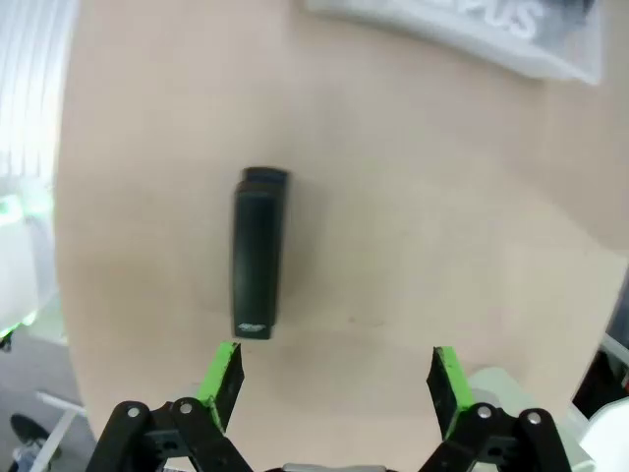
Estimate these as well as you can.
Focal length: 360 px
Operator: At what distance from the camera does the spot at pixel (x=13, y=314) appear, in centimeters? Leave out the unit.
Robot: 31.1
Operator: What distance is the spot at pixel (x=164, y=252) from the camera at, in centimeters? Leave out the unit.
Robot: 25.9
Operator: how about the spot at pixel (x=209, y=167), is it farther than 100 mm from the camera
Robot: Yes
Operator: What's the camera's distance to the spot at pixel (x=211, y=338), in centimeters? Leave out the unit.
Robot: 28.2
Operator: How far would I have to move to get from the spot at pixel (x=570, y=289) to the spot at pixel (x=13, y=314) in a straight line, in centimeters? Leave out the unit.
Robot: 63.0
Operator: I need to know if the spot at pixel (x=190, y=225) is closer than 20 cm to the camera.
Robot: No
